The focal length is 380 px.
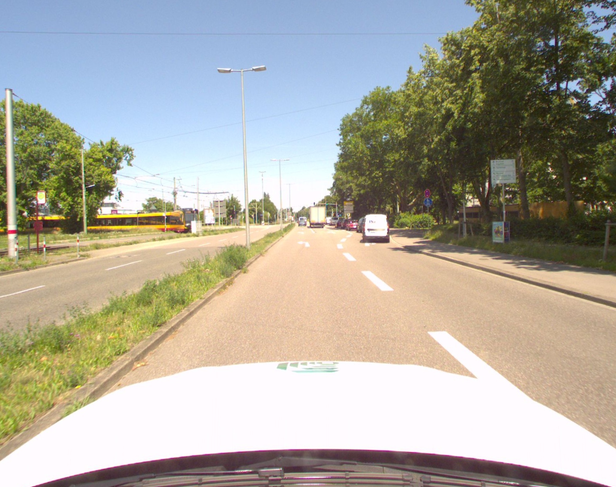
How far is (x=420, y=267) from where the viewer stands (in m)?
12.2

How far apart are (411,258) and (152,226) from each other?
59.8m

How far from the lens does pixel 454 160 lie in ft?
65.0

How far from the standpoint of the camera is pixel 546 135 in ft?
63.9

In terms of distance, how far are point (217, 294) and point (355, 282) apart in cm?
328

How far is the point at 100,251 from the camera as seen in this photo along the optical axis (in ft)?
75.2

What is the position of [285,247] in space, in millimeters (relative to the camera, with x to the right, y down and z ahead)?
(-1260, 185, 21513)

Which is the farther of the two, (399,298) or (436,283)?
(436,283)

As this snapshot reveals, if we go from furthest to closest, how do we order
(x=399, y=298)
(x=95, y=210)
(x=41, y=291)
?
(x=95, y=210), (x=41, y=291), (x=399, y=298)

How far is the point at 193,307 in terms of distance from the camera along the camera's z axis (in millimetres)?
6465

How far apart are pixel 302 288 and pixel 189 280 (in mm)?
2404

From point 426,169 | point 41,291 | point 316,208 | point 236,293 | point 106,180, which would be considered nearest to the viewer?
point 236,293

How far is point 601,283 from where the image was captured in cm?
814

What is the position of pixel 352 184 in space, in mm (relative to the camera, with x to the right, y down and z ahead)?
(8827, -11518, 74880)

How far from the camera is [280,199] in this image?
46104mm

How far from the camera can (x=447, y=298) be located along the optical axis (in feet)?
24.3

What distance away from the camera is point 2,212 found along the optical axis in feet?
153

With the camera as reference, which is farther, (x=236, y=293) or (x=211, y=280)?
(x=211, y=280)

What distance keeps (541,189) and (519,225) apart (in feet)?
136

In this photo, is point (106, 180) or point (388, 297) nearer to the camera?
point (388, 297)

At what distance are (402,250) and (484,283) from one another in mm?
10235

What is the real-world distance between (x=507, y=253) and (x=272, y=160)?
3508 centimetres

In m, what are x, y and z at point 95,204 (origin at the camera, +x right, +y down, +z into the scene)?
(-26.68, -4.88, 47.19)
